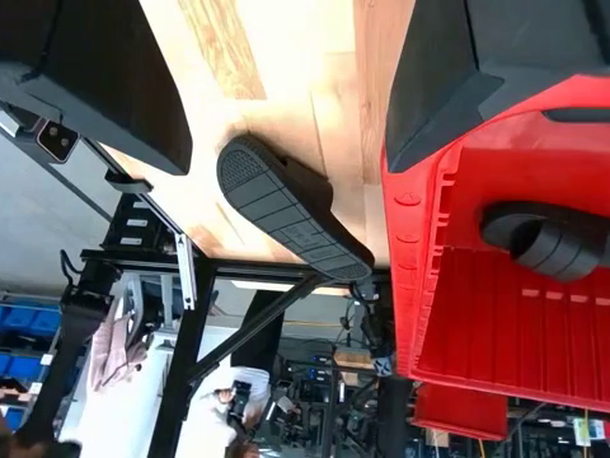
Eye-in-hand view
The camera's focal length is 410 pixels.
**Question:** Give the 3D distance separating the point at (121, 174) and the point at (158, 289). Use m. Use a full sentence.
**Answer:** Going straight from the point at (121, 174) to the point at (158, 289) covers 1.89 meters.

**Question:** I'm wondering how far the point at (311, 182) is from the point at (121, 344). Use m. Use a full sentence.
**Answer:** Taking depth into account, the point at (121, 344) and the point at (311, 182) are 2.01 meters apart.

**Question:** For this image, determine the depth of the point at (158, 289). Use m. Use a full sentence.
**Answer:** From where the picture was taken, the point at (158, 289) is about 2.35 meters away.

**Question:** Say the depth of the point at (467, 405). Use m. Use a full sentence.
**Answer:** The photo places the point at (467, 405) at a depth of 2.17 meters.

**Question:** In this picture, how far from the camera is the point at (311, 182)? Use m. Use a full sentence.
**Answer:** From where the picture was taken, the point at (311, 182) is about 0.50 meters away.

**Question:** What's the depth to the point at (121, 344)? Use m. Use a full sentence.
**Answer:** Looking through the camera, the point at (121, 344) is about 2.15 meters away.

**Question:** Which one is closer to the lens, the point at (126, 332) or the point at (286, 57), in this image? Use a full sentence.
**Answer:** From the camera's viewpoint, the closer of the point at (126, 332) and the point at (286, 57) is the point at (286, 57).

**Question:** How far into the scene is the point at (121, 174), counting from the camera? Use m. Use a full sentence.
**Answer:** Seen from the camera, the point at (121, 174) lies at a depth of 0.60 meters.

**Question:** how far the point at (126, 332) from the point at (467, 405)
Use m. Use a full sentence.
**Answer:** From the point at (126, 332) to the point at (467, 405) it is 1.86 meters.

